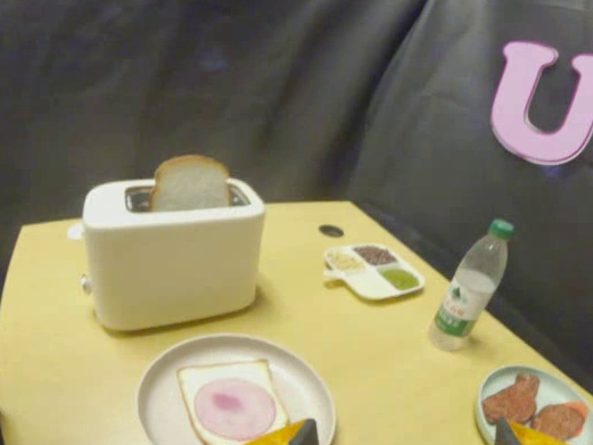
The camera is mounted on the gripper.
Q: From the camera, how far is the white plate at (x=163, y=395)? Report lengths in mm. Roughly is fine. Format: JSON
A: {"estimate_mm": 345}
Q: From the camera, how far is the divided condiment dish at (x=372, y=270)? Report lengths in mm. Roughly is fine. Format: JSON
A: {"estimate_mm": 649}
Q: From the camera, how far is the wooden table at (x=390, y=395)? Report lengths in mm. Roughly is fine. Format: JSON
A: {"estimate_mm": 399}
